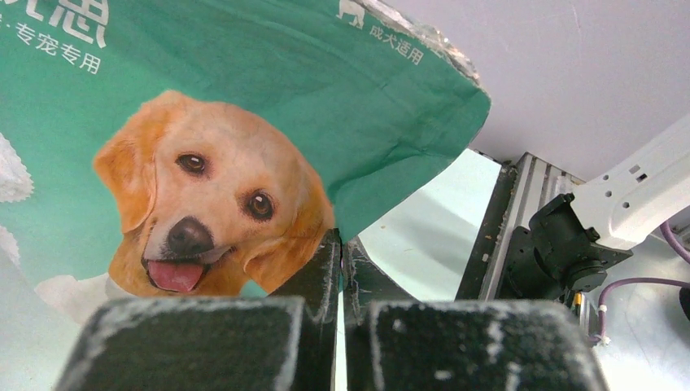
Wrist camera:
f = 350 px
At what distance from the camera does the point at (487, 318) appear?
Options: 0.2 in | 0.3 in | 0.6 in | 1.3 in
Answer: 1.3 in
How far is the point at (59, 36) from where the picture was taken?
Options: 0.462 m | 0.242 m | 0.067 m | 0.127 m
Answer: 0.127 m
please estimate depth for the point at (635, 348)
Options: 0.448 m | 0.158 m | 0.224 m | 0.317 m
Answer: 0.448 m
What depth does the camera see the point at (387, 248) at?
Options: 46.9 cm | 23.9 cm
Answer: 46.9 cm
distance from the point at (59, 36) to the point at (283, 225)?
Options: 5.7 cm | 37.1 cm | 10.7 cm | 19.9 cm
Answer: 10.7 cm
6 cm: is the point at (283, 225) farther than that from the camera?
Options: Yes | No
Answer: Yes
